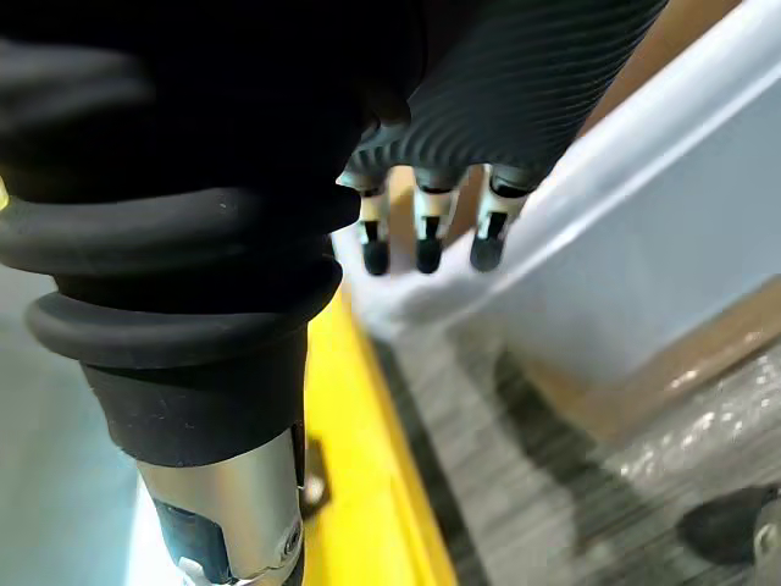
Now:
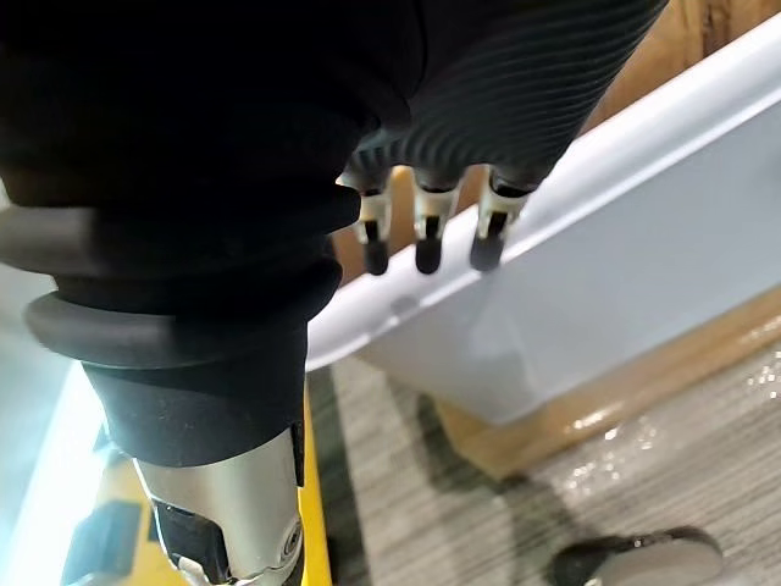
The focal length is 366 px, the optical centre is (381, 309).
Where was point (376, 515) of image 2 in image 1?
[471, 493]
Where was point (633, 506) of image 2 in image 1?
[764, 453]
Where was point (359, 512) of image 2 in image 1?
[453, 490]
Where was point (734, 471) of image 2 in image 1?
out of view
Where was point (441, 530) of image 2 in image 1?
[544, 502]
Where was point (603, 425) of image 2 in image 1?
[718, 371]
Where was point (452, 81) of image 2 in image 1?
on the gripper
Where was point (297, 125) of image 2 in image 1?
on the gripper
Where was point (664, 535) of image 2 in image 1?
out of view
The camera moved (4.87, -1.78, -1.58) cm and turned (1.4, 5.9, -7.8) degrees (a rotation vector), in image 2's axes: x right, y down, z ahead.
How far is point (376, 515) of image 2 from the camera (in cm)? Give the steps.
Same point in image 1: (471, 493)
Lens distortion: small
Without the rotation = (471, 493) rotated by (-1.4, -5.9, 7.8) degrees = (407, 509)
Shift in x = 407 - 376 = 31 px
Pixels from centre = 407 - 381 = 26 px
Depth = (focal length · move right - pixels from centre · move ahead) / shift = (366 · 4.87 - 26 · (-1.58)) / 31 = (1782.42 - (-41.08)) / 31 = 1823.5 / 31 = 58.8 cm
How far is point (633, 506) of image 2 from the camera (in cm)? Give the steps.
Same point in image 1: (764, 453)
Lens distortion: too large to triangulate
Estimated depth ≈ 46.7 cm
